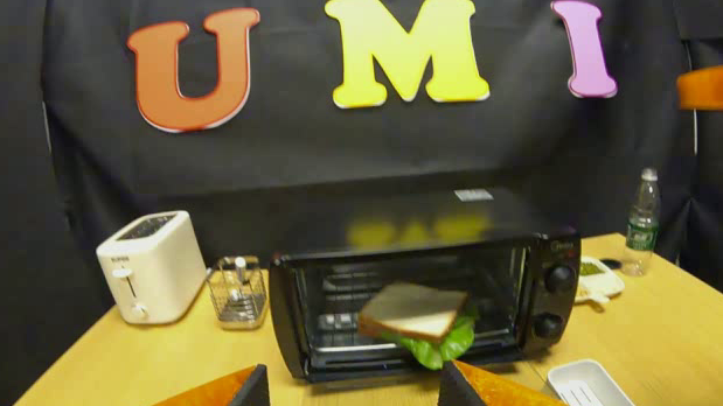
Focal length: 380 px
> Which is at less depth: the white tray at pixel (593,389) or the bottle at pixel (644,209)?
The white tray is closer to the camera.
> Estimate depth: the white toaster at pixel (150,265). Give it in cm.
Roughly 49.9 centimetres from the viewpoint.
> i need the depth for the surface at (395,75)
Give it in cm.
The camera is 75.2 centimetres from the surface at (395,75).
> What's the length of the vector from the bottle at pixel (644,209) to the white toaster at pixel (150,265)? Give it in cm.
roughly 83.0 centimetres
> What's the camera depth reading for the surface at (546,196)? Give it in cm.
Roughly 81.2 centimetres.
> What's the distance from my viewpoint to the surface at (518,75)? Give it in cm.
Depth: 75.2 centimetres.
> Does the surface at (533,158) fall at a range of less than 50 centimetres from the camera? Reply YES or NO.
NO
